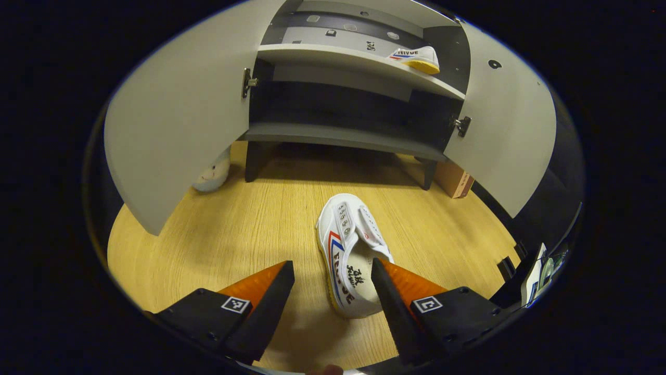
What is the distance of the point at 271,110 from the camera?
1.467 feet

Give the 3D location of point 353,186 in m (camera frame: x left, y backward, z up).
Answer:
(-0.049, -0.387, 0.012)

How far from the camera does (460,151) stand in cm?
28.6

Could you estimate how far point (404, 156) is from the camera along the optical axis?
23.48 inches

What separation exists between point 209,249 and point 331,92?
61.4cm

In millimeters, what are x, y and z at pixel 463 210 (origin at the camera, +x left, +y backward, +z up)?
(-386, -375, -65)

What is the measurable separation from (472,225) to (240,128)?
58.7cm

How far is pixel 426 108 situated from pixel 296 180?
1.517 feet

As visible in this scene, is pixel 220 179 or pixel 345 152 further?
pixel 345 152

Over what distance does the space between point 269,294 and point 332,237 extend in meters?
0.125

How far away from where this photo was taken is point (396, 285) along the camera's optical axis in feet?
0.315

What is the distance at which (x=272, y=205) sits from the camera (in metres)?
0.298

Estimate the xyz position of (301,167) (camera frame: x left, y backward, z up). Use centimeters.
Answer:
(8.2, -42.1, 6.8)

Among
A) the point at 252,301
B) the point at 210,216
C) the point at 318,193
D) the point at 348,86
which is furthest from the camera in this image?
the point at 348,86

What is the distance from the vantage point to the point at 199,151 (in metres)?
0.127

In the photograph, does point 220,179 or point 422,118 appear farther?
point 422,118

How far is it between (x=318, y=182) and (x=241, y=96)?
263 millimetres

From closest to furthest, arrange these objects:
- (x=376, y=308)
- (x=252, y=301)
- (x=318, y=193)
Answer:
1. (x=252, y=301)
2. (x=376, y=308)
3. (x=318, y=193)

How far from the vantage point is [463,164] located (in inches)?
11.08

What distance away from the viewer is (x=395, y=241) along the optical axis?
0.878 feet

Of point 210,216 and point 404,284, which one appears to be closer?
point 404,284

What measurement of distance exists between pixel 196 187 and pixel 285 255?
0.817ft

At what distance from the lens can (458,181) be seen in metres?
0.373
